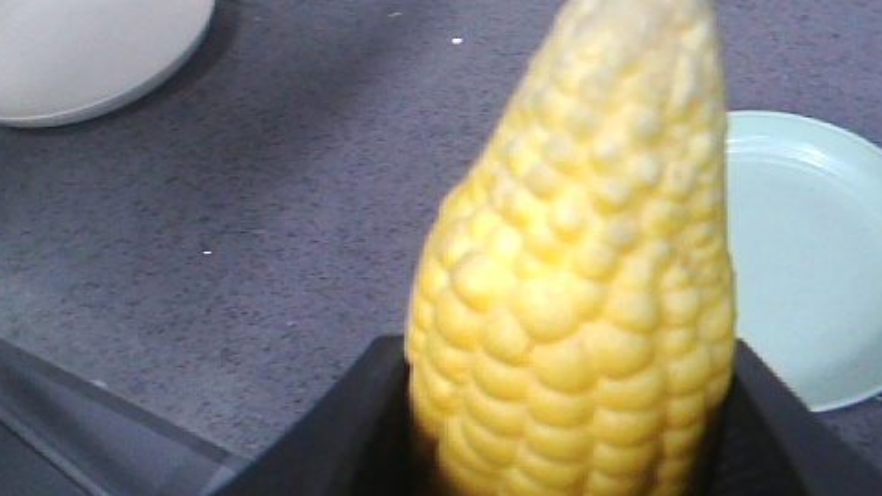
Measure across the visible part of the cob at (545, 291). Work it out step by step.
Real span ≈ 3.6 cm
Edge pixels: (416, 281), (734, 307)
Span in pixels = √((734 − 416)² + (307 − 281)²) = 319 px
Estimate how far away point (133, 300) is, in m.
0.553
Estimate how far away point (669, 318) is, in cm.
9.6
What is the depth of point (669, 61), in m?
0.090
